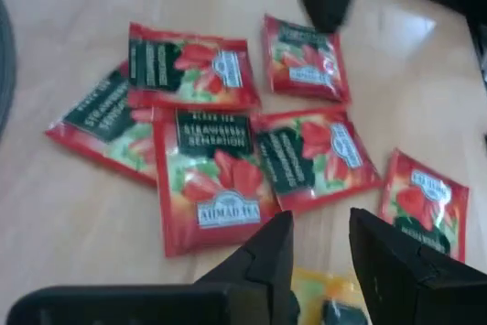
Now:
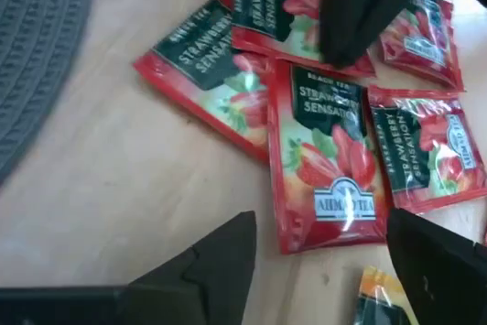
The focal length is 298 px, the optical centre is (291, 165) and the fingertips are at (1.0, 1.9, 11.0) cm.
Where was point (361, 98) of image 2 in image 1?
[246, 126]
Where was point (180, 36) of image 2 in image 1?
[85, 105]
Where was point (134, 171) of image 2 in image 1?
[49, 213]
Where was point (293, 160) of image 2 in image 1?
[179, 184]
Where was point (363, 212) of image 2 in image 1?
[247, 217]
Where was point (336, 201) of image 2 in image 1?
[219, 211]
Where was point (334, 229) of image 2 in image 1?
[217, 233]
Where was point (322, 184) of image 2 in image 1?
[205, 199]
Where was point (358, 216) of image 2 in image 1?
[241, 220]
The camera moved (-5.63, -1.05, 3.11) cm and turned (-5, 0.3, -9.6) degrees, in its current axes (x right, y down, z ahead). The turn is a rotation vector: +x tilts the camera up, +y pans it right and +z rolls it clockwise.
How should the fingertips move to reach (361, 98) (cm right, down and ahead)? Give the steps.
Match in image 1: (246, 126)
Lens distortion: small
Corrected for the turn = (246, 126) rotated by (5, -0.3, 9.6) degrees = (253, 92)
Shift in x = 253 - 361 = -108 px
Pixels from centre = 253 - 291 = -38 px
Depth = (focal length · move right - pixels from centre · move ahead) / shift = (298 · (-5.63) - (-38) · 3.11) / (-108) = (-1677.74 - (-118.18)) / (-108) = -1559.56 / (-108) = 14.4 cm
Right of the camera = (x - centre x) · depth / focal length = (361 - 291) · 14.4 / 298 = 3.4 cm
Down from the camera = (y - centre y) · depth / focal length = (98 - 165) · 14.4 / 298 = -3.2 cm
From the fingertips = (right, down, depth) - fingertips = (3.4, -3.2, 14.4) - (1.0, 1.9, 11.0) = (2.4, -5.1, 3.4) cm
Would the fingertips close on that exact spot? no
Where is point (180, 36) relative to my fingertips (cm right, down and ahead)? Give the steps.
Match in image 1: (85, 105)
Lens distortion: small
Corrected for the turn = (85, 105) rotated by (5, -0.3, 9.6) degrees = (93, 42)
Shift in x = 93 - 180 = -87 px
Pixels from centre = 93 - 291 = -198 px
Depth = (focal length · move right - pixels from centre · move ahead) / shift = (298 · (-5.63) - (-198) · 3.11) / (-87) = (-1677.74 - (-615.78)) / (-87) = -1061.96 / (-87) = 12.2 cm
Right of the camera = (x - centre x) · depth / focal length = (180 - 291) · 12.2 / 298 = -4.5 cm
Down from the camera = (y - centre y) · depth / focal length = (36 - 165) · 12.2 / 298 = -5.3 cm
From the fingertips = (right, down, depth) - fingertips = (-4.5, -5.3, 12.2) - (1.0, 1.9, 11.0) = (-5.5, -7.2, 1.2) cm
Would the fingertips close on that exact spot? no
